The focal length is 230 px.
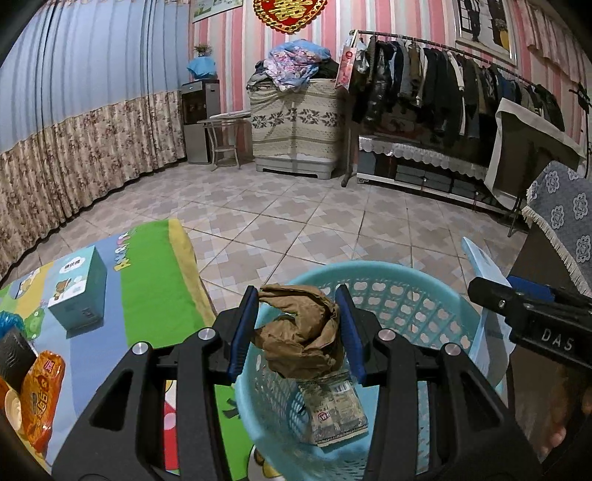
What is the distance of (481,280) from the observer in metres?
0.118

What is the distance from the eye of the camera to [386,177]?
1.778m

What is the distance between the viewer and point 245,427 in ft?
0.364

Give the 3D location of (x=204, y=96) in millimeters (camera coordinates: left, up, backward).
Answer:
(1031, 1563, -2079)

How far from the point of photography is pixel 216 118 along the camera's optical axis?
2.031 meters

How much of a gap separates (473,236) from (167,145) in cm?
317.5

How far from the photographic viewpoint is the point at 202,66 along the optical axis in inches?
75.92

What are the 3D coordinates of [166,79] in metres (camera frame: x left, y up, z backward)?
(1.538, 1.854, -1.926)

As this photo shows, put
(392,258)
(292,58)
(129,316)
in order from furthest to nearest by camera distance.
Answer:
(292,58) > (392,258) > (129,316)

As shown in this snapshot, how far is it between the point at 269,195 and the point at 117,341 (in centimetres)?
154.0

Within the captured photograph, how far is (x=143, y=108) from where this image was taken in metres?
1.837

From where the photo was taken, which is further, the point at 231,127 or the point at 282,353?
the point at 231,127

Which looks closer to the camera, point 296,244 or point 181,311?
point 181,311

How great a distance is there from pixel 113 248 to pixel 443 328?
501mm

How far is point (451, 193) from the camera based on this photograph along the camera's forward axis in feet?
5.248

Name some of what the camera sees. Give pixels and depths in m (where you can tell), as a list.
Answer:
- printed packet (335, 411)
- turquoise basket (407, 281): 0.244 m
- crumpled brown paper (302, 333): 0.092 m

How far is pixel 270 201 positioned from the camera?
1.571 metres

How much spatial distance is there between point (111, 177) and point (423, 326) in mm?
2716
